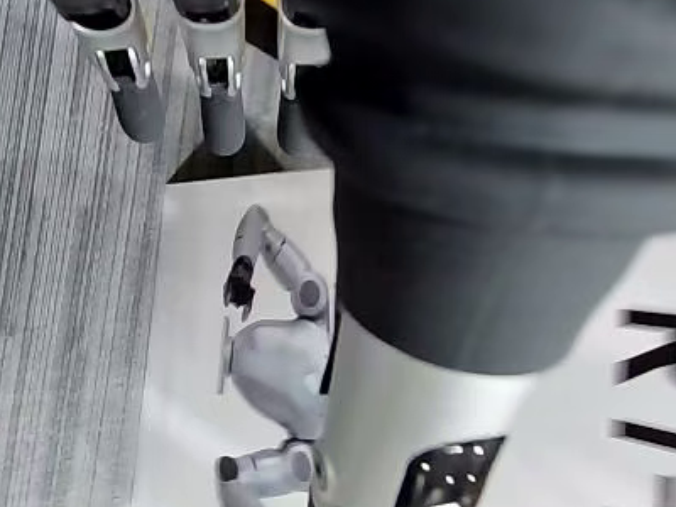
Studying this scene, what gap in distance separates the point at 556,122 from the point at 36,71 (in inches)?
26.95

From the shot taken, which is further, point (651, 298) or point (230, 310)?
point (230, 310)

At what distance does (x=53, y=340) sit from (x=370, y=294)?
0.642m

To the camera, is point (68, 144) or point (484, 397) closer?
point (484, 397)

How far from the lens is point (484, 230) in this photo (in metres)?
0.053

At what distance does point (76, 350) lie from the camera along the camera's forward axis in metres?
0.610

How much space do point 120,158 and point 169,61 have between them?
142 mm

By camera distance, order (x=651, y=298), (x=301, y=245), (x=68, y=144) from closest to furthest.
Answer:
(x=651, y=298)
(x=301, y=245)
(x=68, y=144)

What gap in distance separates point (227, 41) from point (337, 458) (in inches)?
4.01

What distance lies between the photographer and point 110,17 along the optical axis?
0.100 metres

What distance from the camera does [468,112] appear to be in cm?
4.8

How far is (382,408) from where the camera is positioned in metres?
0.069

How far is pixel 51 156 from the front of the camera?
58.9 centimetres

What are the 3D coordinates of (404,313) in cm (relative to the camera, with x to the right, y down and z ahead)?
(0.8, 0.7, 6.2)

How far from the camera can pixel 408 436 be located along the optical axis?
0.069 metres

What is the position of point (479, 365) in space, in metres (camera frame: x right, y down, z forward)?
(0.017, 0.014, 0.062)

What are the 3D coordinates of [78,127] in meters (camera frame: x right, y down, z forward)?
(-0.324, -0.158, 0.616)

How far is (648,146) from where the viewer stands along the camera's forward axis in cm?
5.1

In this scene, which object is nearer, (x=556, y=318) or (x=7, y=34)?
(x=556, y=318)

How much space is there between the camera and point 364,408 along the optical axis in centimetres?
7.1

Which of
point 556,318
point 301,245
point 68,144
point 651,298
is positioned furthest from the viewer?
point 68,144

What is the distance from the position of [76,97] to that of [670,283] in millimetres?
635
